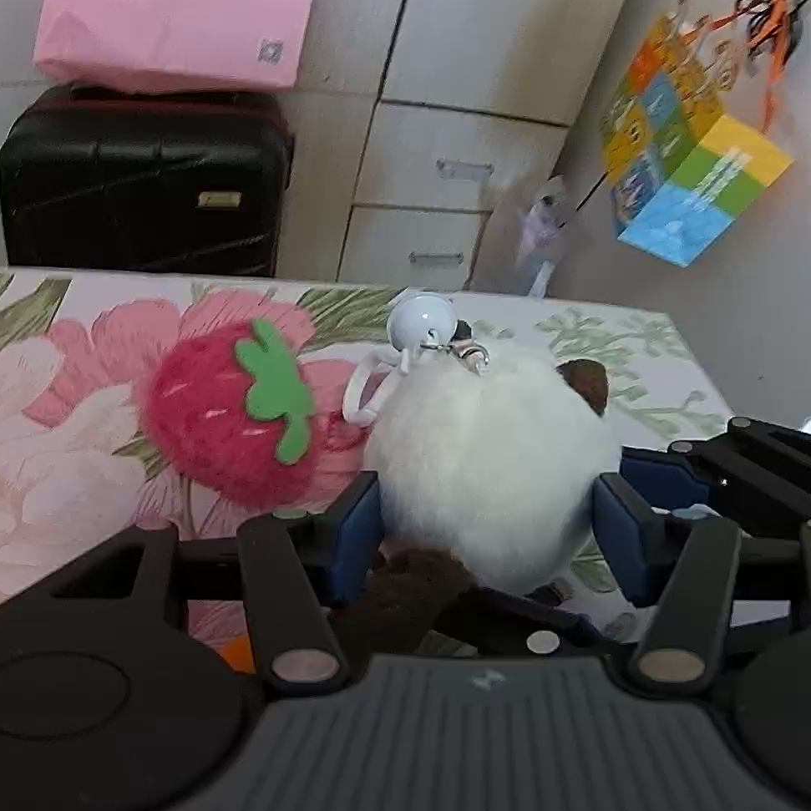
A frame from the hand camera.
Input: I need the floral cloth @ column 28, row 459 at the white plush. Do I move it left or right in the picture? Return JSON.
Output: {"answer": "right"}
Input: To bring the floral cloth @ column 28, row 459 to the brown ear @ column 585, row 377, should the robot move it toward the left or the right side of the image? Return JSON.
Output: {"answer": "right"}
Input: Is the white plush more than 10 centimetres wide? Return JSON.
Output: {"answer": false}
